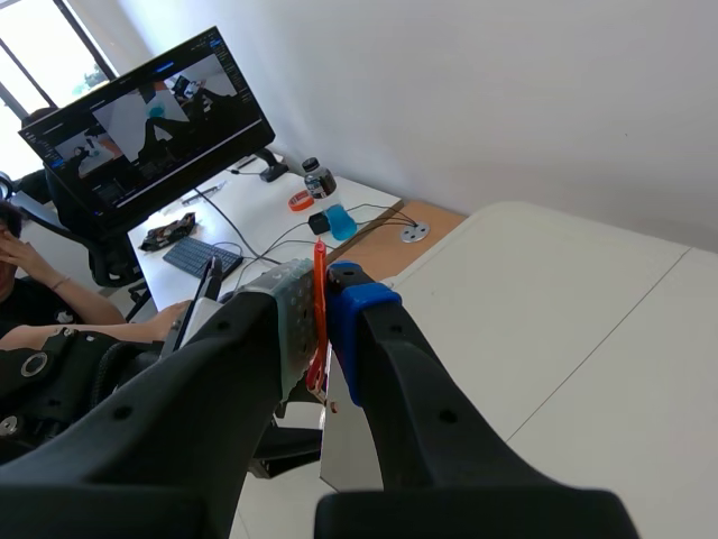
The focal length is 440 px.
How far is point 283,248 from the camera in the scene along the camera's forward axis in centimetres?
123.6

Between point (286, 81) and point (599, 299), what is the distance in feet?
3.904

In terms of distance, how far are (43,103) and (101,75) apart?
1.354ft

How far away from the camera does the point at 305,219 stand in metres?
1.321

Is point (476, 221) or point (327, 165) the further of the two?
point (327, 165)

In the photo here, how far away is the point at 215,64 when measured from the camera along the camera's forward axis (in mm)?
1305

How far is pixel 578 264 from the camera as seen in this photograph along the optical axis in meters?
0.515

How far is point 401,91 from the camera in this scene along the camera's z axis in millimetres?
953

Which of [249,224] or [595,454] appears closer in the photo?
[595,454]

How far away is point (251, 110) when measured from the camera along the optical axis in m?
1.403

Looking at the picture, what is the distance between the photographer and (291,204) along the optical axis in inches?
55.37

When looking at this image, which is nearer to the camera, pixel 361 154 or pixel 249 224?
pixel 361 154

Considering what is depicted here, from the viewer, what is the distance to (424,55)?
32.58 inches

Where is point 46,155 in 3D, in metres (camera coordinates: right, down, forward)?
(-0.877, -0.307, 1.191)

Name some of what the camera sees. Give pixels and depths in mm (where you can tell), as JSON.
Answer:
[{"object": "seated person", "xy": [34, 314], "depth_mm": 1180}, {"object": "plate", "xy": [350, 444]}, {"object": "monitor", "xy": [146, 112], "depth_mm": 1269}]

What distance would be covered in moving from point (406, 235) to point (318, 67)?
20.15 inches

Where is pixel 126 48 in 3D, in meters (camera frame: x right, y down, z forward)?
(-1.466, -1.337, 2.655)

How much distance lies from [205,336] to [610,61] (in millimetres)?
654
